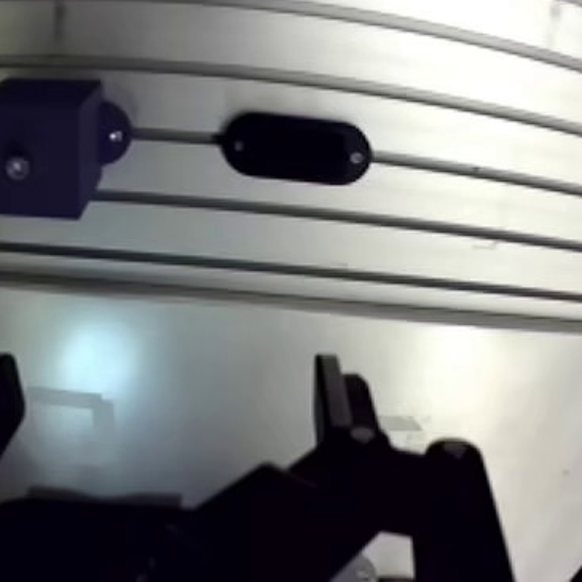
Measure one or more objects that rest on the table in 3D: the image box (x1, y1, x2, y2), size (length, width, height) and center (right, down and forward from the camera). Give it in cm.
1. black oval plate: [218, 113, 372, 185]; [10.2, 4.2, 1.6]; [0.4, -10.0, 41.8] cm

